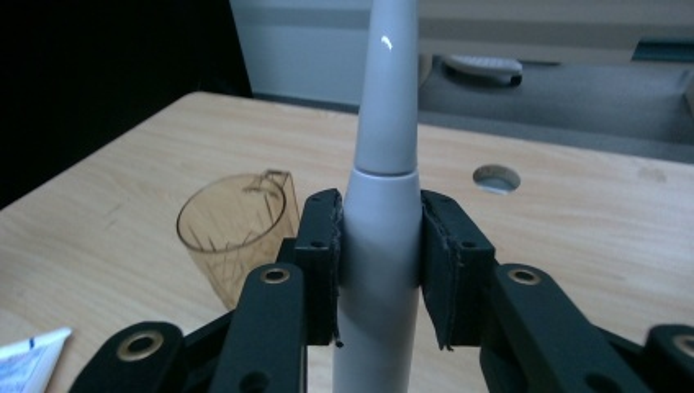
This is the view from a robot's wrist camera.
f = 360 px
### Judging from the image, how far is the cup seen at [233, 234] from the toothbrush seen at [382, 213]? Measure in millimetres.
Somewhere around 243 millimetres.

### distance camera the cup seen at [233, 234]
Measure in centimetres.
That's 30.3 centimetres.

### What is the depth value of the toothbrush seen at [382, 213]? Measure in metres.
About 0.086 metres from the camera.

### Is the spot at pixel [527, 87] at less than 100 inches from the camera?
Yes

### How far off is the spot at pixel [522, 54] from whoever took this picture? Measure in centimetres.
That's 118.5 centimetres.

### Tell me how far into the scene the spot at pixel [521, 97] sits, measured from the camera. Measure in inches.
That's 61.2 inches.

